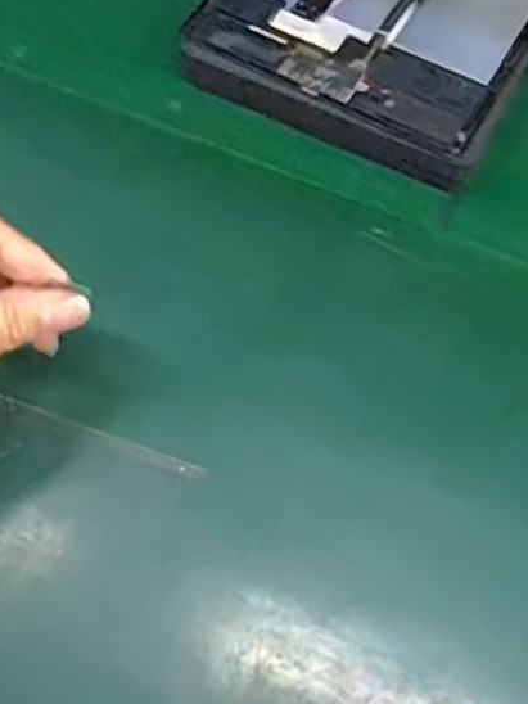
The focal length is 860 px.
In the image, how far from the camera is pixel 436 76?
396mm

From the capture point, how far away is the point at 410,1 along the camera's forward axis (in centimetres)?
41.5

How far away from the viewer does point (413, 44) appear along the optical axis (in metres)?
0.403

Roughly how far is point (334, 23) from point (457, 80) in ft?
0.219

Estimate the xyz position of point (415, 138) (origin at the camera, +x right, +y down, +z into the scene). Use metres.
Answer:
(0.069, -0.098, 0.387)

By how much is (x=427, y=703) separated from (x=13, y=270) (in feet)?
0.694

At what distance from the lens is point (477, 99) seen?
0.392 meters

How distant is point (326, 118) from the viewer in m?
0.393

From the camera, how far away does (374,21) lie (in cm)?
41.0

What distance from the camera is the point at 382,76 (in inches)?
15.61

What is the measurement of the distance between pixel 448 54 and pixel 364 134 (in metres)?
0.059

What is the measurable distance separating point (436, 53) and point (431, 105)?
0.031 meters

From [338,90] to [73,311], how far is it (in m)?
0.172

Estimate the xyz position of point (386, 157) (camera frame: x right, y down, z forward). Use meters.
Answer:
(0.056, -0.090, 0.391)

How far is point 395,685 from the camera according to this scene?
31.6 cm

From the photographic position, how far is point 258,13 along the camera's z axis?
410mm

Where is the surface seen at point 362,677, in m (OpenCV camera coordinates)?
(0.035, 0.116, 0.317)
